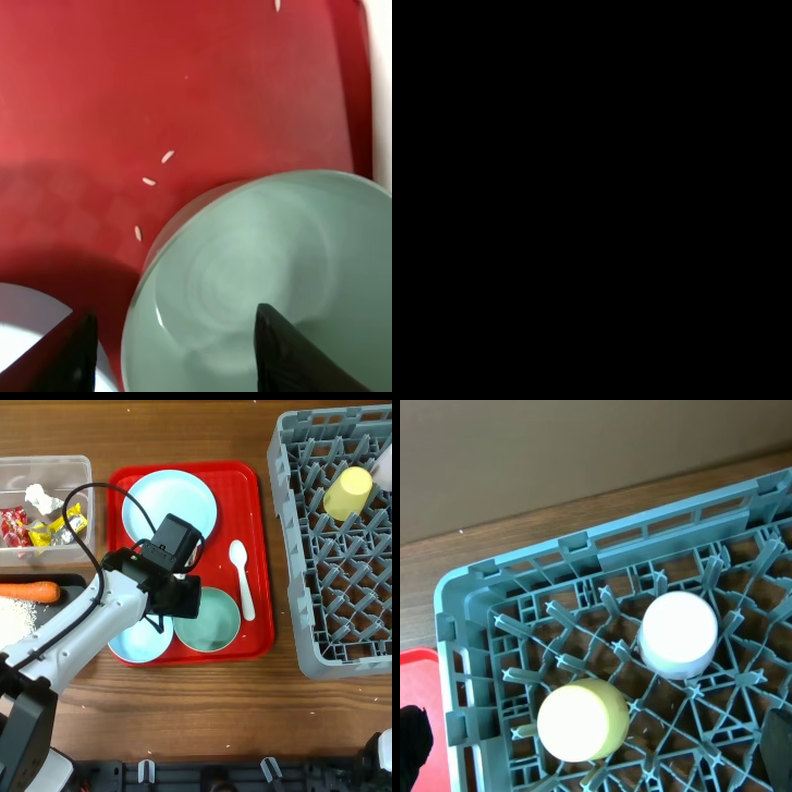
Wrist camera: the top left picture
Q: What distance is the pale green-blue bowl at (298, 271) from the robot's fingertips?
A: 9.2 centimeters
